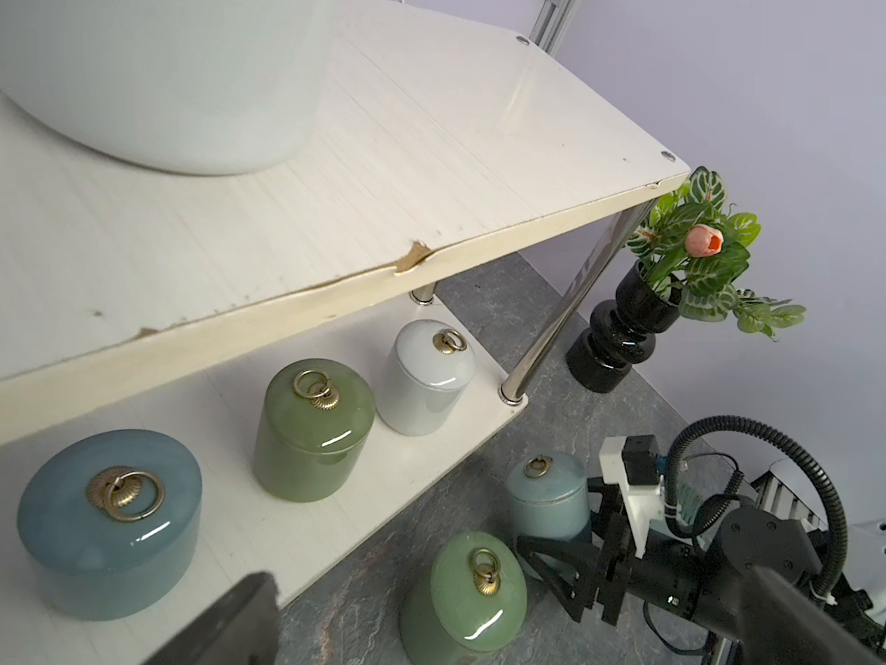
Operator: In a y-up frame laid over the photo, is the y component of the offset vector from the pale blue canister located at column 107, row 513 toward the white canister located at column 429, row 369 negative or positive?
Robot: Positive.
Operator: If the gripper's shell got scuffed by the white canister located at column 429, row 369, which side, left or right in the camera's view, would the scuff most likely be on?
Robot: Left.
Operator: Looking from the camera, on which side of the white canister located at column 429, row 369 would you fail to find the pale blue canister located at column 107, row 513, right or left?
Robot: Right.
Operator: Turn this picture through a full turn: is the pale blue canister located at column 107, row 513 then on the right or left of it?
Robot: Left.
